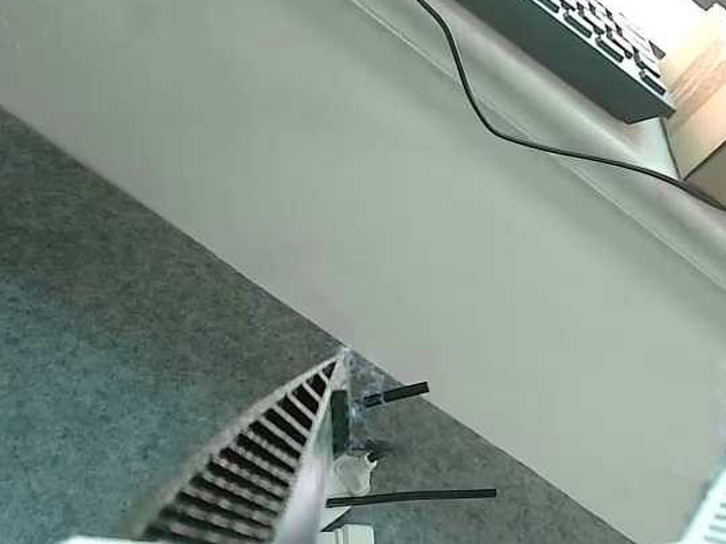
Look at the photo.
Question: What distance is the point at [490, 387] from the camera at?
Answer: Approx. 0.457 m.

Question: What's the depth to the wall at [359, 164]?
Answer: Approx. 0.378 m.

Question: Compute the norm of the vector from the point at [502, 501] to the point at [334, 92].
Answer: Approx. 0.331 m.

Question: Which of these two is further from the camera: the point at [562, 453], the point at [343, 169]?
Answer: The point at [562, 453].

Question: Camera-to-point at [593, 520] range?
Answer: Approx. 0.502 m.

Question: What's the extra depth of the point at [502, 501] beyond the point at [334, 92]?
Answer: Approx. 0.115 m.

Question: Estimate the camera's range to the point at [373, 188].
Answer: Approx. 0.386 m.

